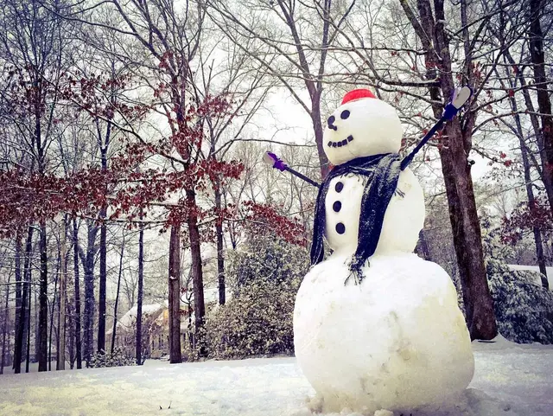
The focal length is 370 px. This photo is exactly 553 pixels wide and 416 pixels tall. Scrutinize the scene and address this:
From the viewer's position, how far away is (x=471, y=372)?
8.55 ft

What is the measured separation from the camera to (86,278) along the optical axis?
16.4 m

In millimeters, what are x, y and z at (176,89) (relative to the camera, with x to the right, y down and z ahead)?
(-2380, -2824, 8812)

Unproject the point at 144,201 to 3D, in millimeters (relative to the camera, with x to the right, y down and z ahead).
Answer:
(-2651, -122, 7434)

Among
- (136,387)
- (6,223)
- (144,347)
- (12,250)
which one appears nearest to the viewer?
(136,387)

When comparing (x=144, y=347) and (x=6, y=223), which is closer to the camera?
(x=6, y=223)

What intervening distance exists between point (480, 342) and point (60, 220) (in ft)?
40.4

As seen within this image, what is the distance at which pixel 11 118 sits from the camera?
9.33 metres

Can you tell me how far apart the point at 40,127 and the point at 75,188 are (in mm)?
4306

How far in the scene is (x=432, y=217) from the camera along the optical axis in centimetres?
2241

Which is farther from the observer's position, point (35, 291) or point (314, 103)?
point (35, 291)

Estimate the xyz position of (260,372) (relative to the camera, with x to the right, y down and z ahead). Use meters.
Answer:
(-0.22, 2.27, 5.10)

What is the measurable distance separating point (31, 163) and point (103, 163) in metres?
2.49

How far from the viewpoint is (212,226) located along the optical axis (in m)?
9.53

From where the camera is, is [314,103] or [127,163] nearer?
[127,163]

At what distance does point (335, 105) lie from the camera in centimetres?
1169

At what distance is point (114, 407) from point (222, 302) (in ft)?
33.0

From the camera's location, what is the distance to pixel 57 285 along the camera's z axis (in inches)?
639

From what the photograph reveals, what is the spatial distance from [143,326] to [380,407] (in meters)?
26.2

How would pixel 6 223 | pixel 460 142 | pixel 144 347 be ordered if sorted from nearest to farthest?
pixel 460 142
pixel 6 223
pixel 144 347

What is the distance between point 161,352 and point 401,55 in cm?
2224

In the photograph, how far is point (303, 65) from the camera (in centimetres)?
1006

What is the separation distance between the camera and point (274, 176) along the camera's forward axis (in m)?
17.7
